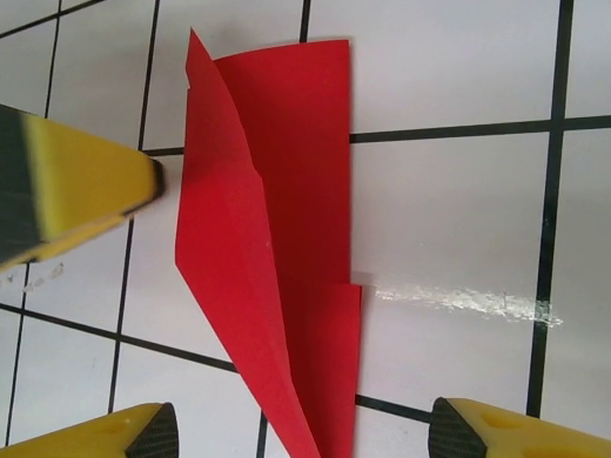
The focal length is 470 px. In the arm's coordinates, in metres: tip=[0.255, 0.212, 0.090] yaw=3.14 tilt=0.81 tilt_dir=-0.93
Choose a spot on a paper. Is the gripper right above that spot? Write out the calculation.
Paper: at (263, 234)
Going straight down, the gripper lands at: (428, 380)
Error right in the picture ≈ -0.058 m
Error up in the picture ≈ 0.057 m
Picture right, in the arm's axes = (cos(yaw), sin(yaw)) = (cos(3.14), sin(3.14)) = (-1.000, 0.002)
Picture up, in the arm's axes = (-sin(yaw), cos(yaw)) = (-0.002, -1.000)
Move = error right * picture right + error up * picture up = -0.058 * (-1.000, 0.002) + 0.057 * (-0.002, -1.000) = (0.058, -0.057) m
Goal = tip + move = (0.255, 0.212) + (0.058, -0.057) = (0.313, 0.155) m
Length of the move = sqrt(0.058^2 + (-0.057)^2) = 0.081 m
Lined up (within 0.02 m)? 0.081 >= 0.02, so no
